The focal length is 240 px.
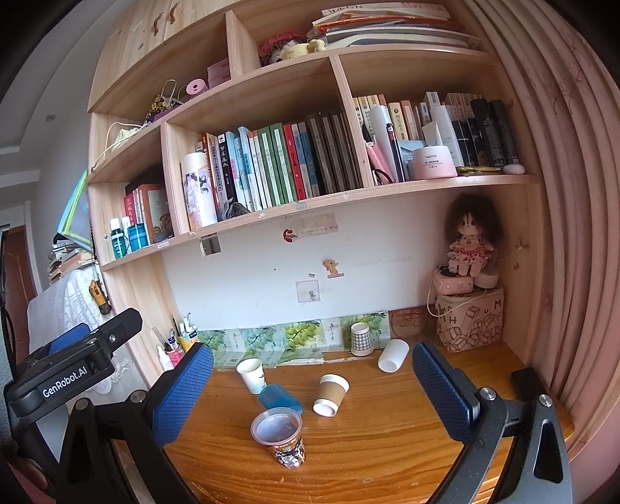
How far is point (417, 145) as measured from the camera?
0.421m

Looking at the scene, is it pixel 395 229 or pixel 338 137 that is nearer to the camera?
pixel 338 137

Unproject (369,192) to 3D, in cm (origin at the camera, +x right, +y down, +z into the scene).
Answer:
(8.8, -13.0, 35.9)

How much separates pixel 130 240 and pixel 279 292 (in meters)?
0.519

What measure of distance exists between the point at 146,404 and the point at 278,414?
0.379 meters

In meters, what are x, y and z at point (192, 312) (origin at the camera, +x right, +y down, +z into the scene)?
(-0.474, 0.150, 0.840)

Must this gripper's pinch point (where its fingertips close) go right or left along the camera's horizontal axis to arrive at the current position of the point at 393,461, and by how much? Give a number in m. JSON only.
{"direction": "right", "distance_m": 0.140}

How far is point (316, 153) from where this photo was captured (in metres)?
0.487

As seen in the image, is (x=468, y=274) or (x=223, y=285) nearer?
(x=468, y=274)

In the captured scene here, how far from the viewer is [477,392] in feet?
0.217

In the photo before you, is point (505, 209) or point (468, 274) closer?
point (505, 209)

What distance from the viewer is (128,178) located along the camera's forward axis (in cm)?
58.2

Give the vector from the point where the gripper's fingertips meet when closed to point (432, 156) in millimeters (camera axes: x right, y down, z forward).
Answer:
(190, -227, 189)

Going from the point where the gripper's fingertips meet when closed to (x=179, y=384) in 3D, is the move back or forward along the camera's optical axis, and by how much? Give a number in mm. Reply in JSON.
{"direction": "back", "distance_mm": 48}

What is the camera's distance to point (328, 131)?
469 millimetres

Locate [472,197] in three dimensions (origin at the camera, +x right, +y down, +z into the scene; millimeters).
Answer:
(443, -212, 536)

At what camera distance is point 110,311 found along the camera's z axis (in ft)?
1.821

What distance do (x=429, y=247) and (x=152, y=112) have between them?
3.369 ft

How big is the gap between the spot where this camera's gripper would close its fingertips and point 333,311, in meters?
0.622

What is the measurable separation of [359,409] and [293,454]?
0.198 meters

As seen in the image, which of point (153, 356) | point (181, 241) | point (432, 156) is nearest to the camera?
point (432, 156)

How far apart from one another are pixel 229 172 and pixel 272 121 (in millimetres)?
201

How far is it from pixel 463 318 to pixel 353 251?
1.206 ft

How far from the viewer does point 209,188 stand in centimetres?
45.4

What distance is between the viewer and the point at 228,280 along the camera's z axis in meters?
0.777

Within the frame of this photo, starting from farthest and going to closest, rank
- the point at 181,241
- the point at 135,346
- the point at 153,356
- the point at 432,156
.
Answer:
the point at 153,356 > the point at 135,346 > the point at 181,241 > the point at 432,156

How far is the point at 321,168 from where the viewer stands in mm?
495
